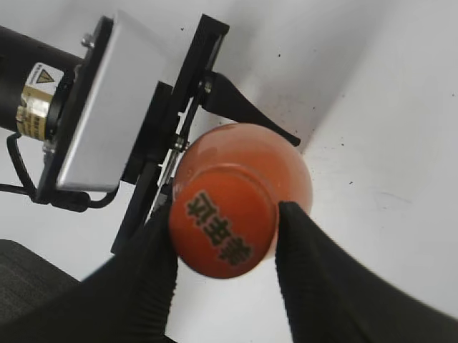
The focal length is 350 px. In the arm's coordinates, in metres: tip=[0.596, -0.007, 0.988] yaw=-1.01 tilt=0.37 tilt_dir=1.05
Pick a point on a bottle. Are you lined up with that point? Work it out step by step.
Bottle: at (234, 175)
Where the gripper would land: (227, 232)
Gap right in the picture ≈ 0.005 m
Gap up in the picture ≈ 0.023 m
Picture right, in the arm's axes = (cos(yaw), sin(yaw)) = (cos(-1.01), sin(-1.01)) = (0.532, -0.847)
Picture up, in the arm's axes = (-sin(yaw), cos(yaw)) = (0.847, 0.532)
Move = gap right × picture right + gap up × picture up = 0.005 × (0.532, -0.847) + 0.023 × (0.847, 0.532) = (0.022, 0.008) m
New position = tip + move = (0.596, -0.007) + (0.022, 0.008) = (0.618, 0.001) m
Distance to move = √(0.022² + 0.008²) = 0.023 m
Lined up (within 0.02 m)? 0.023 ≥ 0.02, so no
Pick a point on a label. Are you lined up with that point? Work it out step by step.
Label: at (44, 78)
Where the gripper would land: (227, 232)
Gap right in the picture ≈ -0.106 m
Gap up in the picture ≈ 0.061 m
Picture right, in the arm's axes = (cos(yaw), sin(yaw)) = (cos(-1.01), sin(-1.01)) = (0.532, -0.847)
Picture up, in the arm's axes = (-sin(yaw), cos(yaw)) = (0.847, 0.532)
Move = gap right × picture right + gap up × picture up = -0.106 × (0.532, -0.847) + 0.061 × (0.847, 0.532) = (-0.005, 0.122) m
New position = tip + move = (0.596, -0.007) + (-0.005, 0.122) = (0.591, 0.115) m
Distance to move = √((-0.005)² + 0.122²) = 0.122 m
Lined up (within 0.02 m)? 0.122 ≥ 0.02, so no
